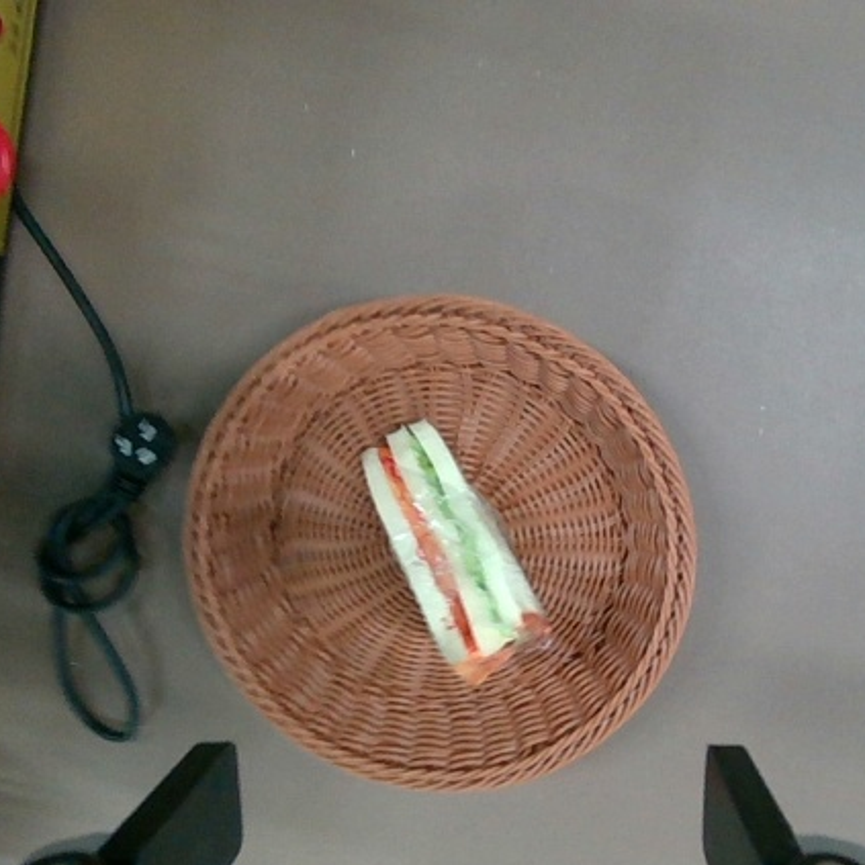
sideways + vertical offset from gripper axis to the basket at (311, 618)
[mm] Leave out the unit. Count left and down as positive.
[+131, +80]
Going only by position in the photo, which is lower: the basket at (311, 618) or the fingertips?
the fingertips
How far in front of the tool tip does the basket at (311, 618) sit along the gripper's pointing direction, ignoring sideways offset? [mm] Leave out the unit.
338
